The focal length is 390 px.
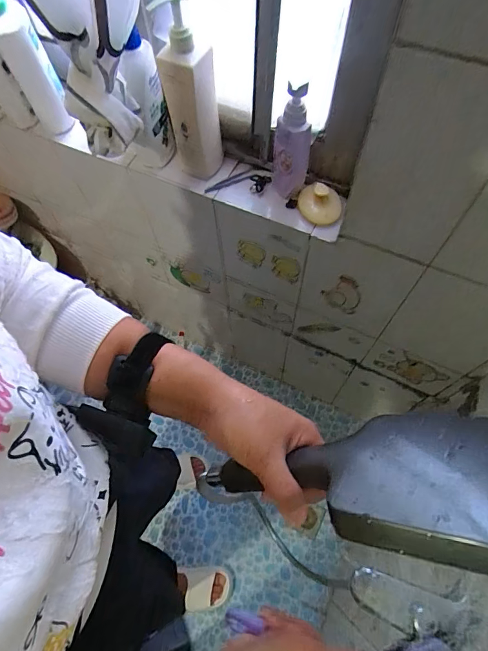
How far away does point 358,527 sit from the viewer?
0.749 ft

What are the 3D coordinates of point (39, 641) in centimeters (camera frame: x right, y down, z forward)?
(-10.4, 16.1, 19.8)

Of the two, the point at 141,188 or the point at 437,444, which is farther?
the point at 141,188

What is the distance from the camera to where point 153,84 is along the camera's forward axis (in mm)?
654

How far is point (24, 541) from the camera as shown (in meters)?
0.19

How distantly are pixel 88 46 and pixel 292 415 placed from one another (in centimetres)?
54.4

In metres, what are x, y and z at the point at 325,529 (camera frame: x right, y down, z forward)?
(0.260, 0.653, 1.245)

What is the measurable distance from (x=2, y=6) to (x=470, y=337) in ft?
3.31

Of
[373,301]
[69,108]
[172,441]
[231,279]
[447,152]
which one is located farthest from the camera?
[172,441]

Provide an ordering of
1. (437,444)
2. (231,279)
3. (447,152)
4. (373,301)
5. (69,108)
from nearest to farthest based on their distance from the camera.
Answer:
1. (437,444)
2. (447,152)
3. (69,108)
4. (373,301)
5. (231,279)

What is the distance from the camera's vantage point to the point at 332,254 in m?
0.74

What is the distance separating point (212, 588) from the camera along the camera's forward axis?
1184 millimetres

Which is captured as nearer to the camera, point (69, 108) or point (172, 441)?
point (69, 108)

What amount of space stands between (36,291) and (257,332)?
2.946 feet

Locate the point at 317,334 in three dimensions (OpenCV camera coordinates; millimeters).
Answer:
(198, 23, 1043)

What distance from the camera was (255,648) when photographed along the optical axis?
14.02 inches

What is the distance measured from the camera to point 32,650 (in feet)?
0.63

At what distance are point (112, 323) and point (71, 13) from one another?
420 mm

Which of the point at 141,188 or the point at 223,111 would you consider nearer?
the point at 223,111

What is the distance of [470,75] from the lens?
0.38 m

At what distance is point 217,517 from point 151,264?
0.82 metres

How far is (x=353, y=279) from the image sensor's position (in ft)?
2.53

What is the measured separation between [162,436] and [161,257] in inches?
26.59
